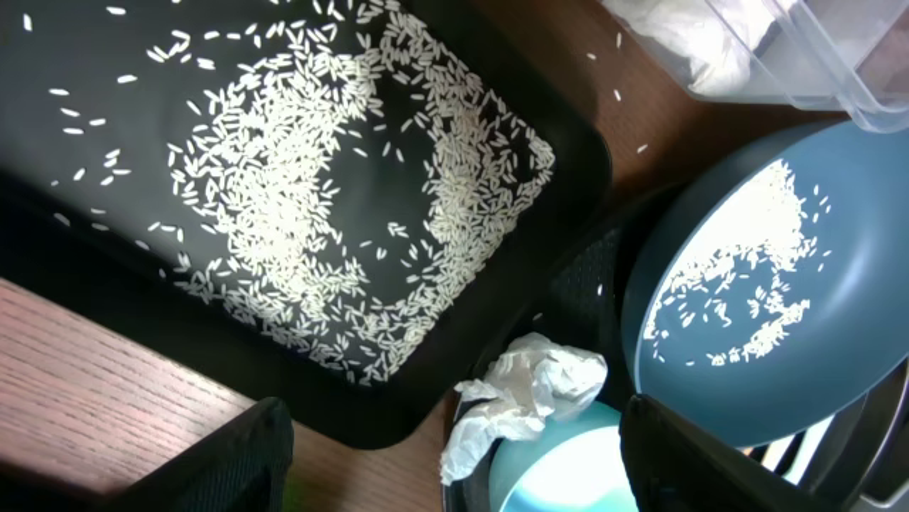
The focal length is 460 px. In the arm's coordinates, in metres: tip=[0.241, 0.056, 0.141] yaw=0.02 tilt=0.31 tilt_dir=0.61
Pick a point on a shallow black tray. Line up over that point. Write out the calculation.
Shallow black tray: at (90, 270)
Spot straight below the gripper: (382, 244)
Offset right in the picture ≈ -0.125 m
Offset up in the picture ≈ -0.001 m
Picture right, in the arm's axes = (cos(yaw), sin(yaw)) = (cos(0.02), sin(0.02)) = (1.000, 0.020)
Picture up, in the arm's axes = (-sin(yaw), cos(yaw)) = (-0.020, 1.000)
Move = offset right × picture right + offset up × picture up = -0.125 × (1.000, 0.020) + (-0.001) × (-0.020, 1.000) = (-0.125, -0.004) m
Target = tip + move = (0.241, 0.056) + (-0.125, -0.004) = (0.116, 0.052) m
Length of the move = √((-0.125)² + (-0.004)²) = 0.125 m
Lined up before moving (within 0.02 m)? 0.125 ≥ 0.02, so no
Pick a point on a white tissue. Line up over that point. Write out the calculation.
White tissue: at (544, 379)
Spot straight below the gripper: (382, 244)
Offset right in the picture ≈ 0.078 m
Offset up in the picture ≈ -0.068 m
Picture right, in the arm's axes = (cos(yaw), sin(yaw)) = (cos(0.02), sin(0.02)) = (1.000, 0.020)
Picture up, in the arm's axes = (-sin(yaw), cos(yaw)) = (-0.020, 1.000)
Move = offset right × picture right + offset up × picture up = 0.078 × (1.000, 0.020) + (-0.068) × (-0.020, 1.000) = (0.079, -0.066) m
Target = tip + move = (0.241, 0.056) + (0.079, -0.066) = (0.320, -0.010) m
Length of the move = √(0.079² + (-0.066)²) = 0.103 m
Lined up before moving (within 0.02 m)? 0.103 ≥ 0.02, so no
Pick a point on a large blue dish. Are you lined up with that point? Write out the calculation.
Large blue dish: at (753, 400)
Spot straight below the gripper: (382, 244)
Offset right in the picture ≈ 0.235 m
Offset up in the picture ≈ -0.114 m
Picture right, in the arm's axes = (cos(yaw), sin(yaw)) = (cos(0.02), sin(0.02)) = (1.000, 0.020)
Picture up, in the arm's axes = (-sin(yaw), cos(yaw)) = (-0.020, 1.000)
Move = offset right × picture right + offset up × picture up = 0.235 × (1.000, 0.020) + (-0.114) × (-0.020, 1.000) = (0.237, -0.109) m
Target = tip + move = (0.241, 0.056) + (0.237, -0.109) = (0.478, -0.053) m
Length of the move = √(0.237² + (-0.109)²) = 0.261 m
Lined up (within 0.02 m)? 0.261 ≥ 0.02, so no
